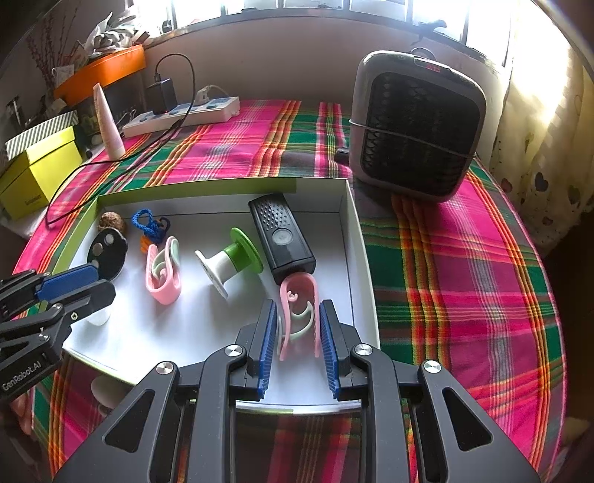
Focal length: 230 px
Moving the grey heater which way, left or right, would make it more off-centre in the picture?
right
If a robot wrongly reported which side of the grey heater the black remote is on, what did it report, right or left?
right
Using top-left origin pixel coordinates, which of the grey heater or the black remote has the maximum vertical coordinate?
the black remote
